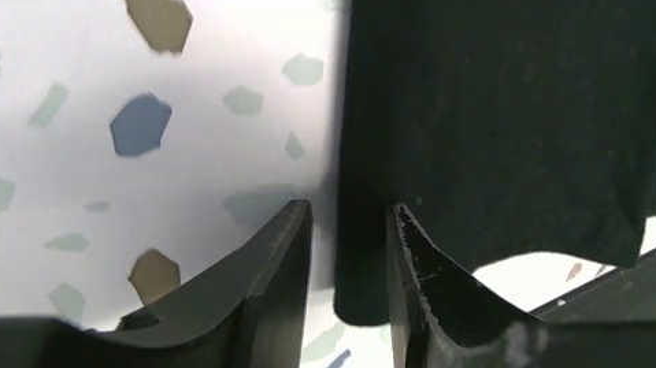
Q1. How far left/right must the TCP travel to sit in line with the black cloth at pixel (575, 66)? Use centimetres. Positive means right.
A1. +7.3

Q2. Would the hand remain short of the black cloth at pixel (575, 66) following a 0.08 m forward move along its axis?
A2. No

